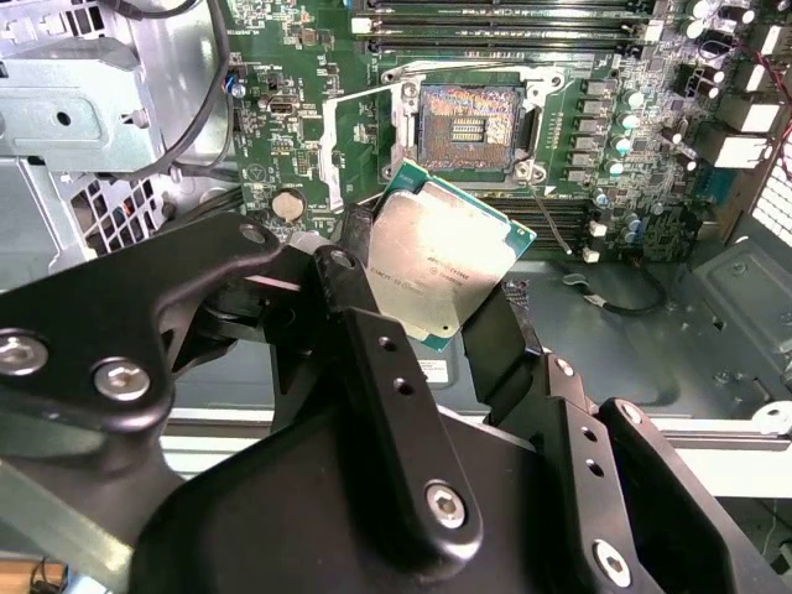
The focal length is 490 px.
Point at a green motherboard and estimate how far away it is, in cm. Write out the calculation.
Location: (600, 108)
Edges: (235, 130), (771, 130)
Span in the image = 771 − 235 = 536 px
Real span ≈ 29.9 cm
Depth = focal length × real span ÷ span in the image = 490 × 29.9 ÷ 536 = 27.3 cm
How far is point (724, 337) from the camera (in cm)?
25.8
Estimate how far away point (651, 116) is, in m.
0.284
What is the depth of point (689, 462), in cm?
22.7
